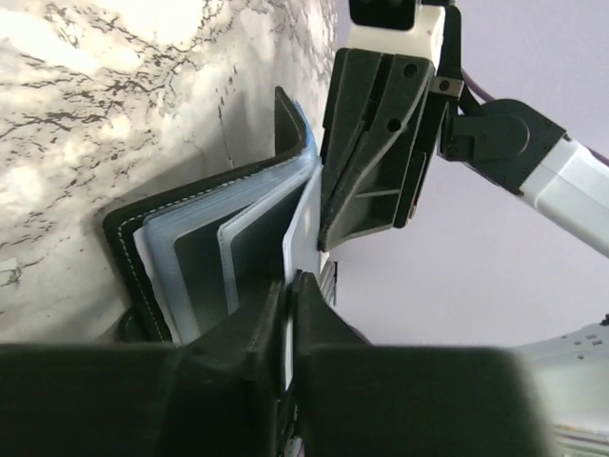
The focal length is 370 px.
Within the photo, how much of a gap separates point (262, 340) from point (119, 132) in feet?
0.307

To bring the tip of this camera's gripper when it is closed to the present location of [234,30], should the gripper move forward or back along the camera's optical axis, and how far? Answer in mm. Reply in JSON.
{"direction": "forward", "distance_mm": 59}

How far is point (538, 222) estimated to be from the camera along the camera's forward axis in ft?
1.913

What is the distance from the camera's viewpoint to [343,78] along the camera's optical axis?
0.215m

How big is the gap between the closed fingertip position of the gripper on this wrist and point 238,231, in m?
0.033

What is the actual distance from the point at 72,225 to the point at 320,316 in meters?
0.080

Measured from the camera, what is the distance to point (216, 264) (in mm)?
140

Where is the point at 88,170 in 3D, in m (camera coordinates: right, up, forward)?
(-0.069, 0.020, 0.116)

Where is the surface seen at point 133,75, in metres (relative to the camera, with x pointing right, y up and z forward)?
(-0.062, 0.056, 0.132)

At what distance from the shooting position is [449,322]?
678 mm

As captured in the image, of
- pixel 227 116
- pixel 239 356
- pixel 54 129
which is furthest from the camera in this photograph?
pixel 227 116

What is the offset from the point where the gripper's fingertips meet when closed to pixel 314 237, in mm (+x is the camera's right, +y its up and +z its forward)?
(10, 17, 24)

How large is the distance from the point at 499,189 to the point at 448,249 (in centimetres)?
12.5

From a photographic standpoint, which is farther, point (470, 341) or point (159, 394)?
point (470, 341)

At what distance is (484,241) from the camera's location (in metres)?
0.614

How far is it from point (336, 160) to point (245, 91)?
0.262 ft

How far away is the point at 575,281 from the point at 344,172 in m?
0.588

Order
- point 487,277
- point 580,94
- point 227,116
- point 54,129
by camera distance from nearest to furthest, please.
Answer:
point 54,129 → point 227,116 → point 580,94 → point 487,277

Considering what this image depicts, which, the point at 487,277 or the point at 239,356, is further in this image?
the point at 487,277

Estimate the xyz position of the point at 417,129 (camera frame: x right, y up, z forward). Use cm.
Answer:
(6.5, 6.2, 22.1)

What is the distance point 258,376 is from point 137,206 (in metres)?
0.081

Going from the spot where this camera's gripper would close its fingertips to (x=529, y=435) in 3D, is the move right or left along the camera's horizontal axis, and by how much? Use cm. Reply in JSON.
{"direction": "right", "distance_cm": 2.4}

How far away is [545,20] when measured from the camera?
49.8cm

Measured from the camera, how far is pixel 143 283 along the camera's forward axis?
5.07 inches

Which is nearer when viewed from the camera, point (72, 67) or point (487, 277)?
point (72, 67)

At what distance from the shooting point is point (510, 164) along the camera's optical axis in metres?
0.290

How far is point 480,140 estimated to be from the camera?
28.0 centimetres
